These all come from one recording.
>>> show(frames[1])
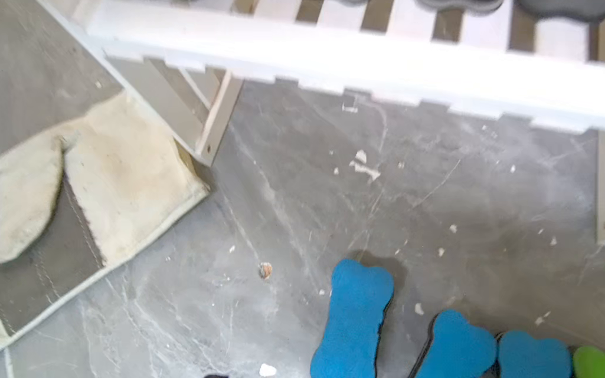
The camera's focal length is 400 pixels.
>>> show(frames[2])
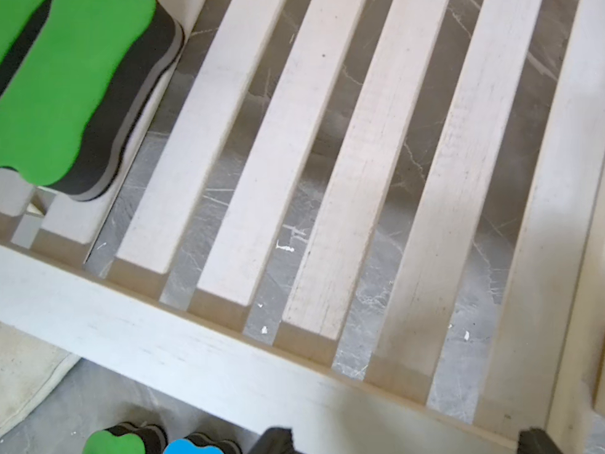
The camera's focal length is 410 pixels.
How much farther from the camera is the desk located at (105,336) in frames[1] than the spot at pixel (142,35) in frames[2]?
13.5cm.
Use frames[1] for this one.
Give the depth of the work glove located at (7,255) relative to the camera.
30.6cm.
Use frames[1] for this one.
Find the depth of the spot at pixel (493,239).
25.9cm.
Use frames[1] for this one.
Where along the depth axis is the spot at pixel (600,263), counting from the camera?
24.2cm.
